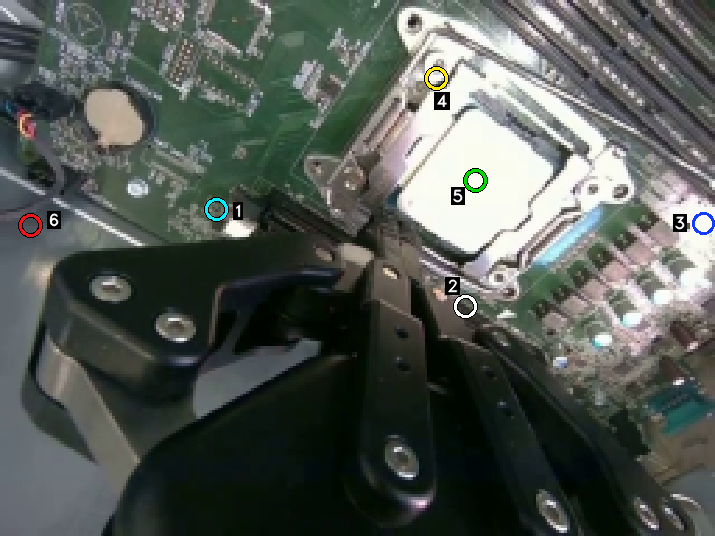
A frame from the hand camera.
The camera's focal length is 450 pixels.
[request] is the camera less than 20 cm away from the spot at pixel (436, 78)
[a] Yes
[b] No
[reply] [a]
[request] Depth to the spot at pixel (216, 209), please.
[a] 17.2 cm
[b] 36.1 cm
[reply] [a]
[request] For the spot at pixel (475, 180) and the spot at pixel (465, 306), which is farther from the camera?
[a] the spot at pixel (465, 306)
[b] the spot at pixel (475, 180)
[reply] [a]
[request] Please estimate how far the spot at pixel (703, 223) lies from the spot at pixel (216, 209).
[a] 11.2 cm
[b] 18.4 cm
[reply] [b]
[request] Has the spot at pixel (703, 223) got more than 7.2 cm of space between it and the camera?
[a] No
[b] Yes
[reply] [b]
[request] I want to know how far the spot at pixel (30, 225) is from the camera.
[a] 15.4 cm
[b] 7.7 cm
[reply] [a]
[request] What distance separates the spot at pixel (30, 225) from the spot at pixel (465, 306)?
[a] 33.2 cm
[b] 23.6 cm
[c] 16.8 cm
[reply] [c]
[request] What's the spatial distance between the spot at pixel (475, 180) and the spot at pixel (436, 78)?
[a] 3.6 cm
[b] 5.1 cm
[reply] [a]
